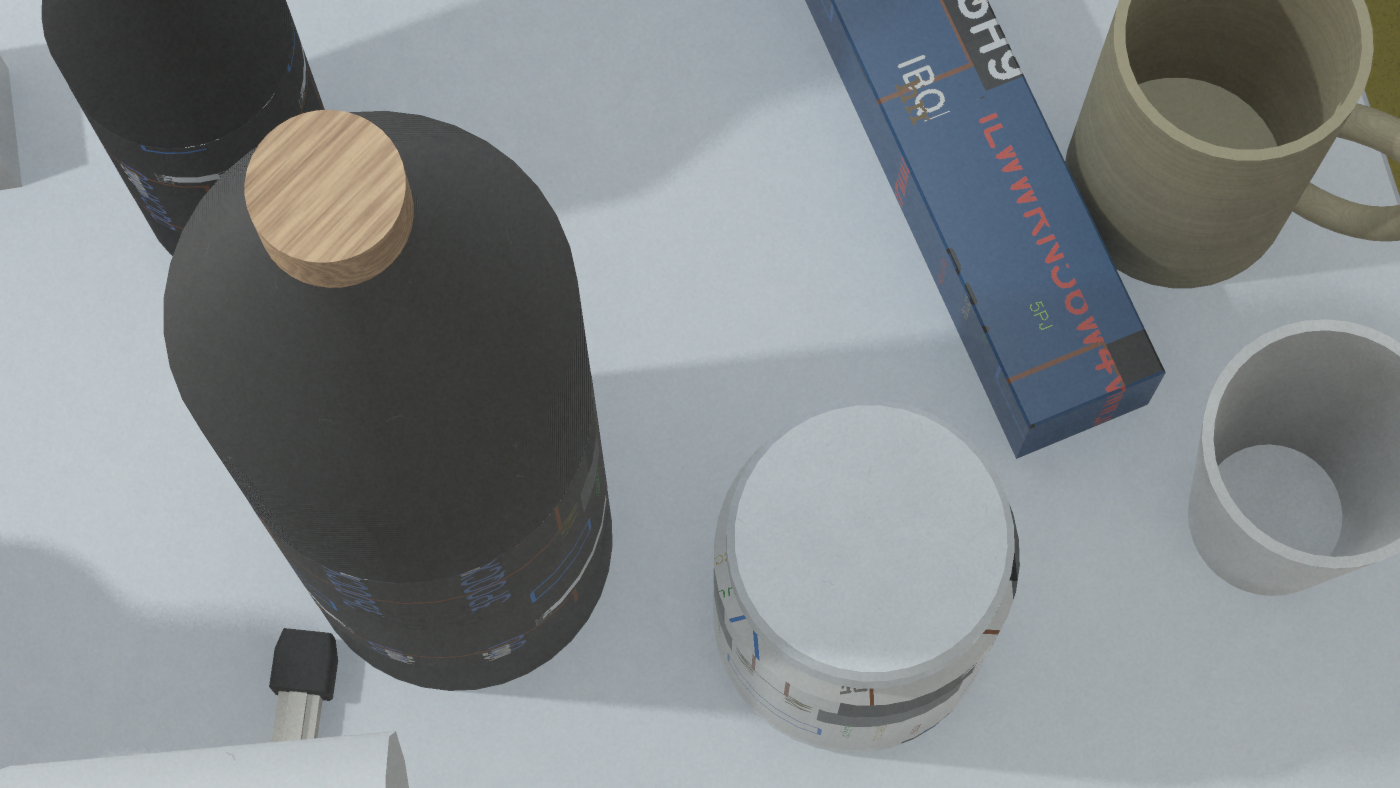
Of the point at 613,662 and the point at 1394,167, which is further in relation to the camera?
the point at 1394,167

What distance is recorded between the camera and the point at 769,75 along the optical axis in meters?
0.89

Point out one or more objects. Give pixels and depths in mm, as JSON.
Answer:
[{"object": "bottle", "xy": [401, 389], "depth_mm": 595}, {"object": "jar", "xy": [862, 574], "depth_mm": 741}]

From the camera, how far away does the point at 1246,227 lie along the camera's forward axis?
0.82m

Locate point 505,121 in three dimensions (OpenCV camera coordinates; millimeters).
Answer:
(-58, -81, 888)

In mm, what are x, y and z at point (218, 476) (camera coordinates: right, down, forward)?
(-139, 24, 860)

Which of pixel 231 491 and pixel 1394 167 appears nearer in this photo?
pixel 231 491

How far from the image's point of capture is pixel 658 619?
84.9 centimetres

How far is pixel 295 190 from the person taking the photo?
554mm

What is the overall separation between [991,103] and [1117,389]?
0.09 m

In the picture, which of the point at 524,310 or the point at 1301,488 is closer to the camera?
the point at 524,310

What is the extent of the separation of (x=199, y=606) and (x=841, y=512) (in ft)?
0.69

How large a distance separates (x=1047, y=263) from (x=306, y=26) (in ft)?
0.77

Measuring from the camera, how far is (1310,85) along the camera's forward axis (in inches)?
32.77

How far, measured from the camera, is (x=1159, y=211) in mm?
817

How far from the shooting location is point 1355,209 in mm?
846

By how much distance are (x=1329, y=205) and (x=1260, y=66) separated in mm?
45

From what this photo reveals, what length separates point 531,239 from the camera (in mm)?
618
